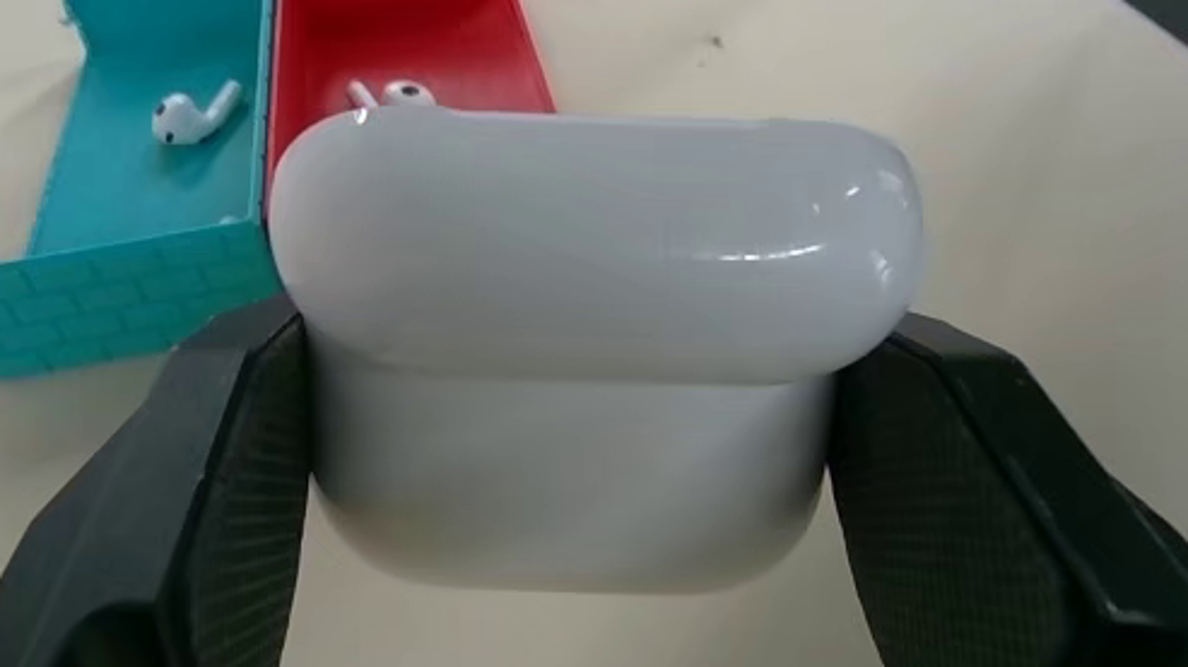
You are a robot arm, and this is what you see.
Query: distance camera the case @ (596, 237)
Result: 7.6 centimetres.
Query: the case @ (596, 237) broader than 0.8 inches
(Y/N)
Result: Y.
